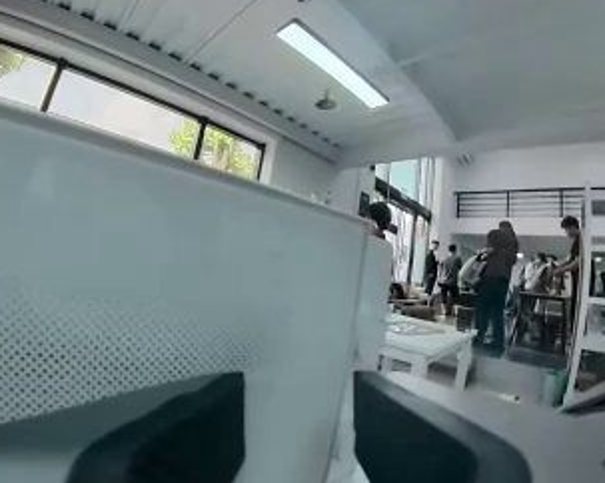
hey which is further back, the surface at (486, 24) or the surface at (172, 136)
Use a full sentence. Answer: Between the surface at (486, 24) and the surface at (172, 136), the greater distance from the camera belongs to the surface at (172, 136).
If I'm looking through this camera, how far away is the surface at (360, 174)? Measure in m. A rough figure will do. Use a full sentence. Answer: The depth of the surface at (360, 174) is 4.8 meters.
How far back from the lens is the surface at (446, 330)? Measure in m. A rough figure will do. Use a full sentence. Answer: In camera coordinates, the surface at (446, 330) has a depth of 1.5 meters.
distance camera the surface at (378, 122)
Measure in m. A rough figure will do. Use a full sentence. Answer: From the viewpoint of this photo, the surface at (378, 122) is 3.5 meters away.
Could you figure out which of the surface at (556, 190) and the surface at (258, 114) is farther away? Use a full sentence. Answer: Of the surface at (556, 190) and the surface at (258, 114), the more remote from the camera is the surface at (556, 190).
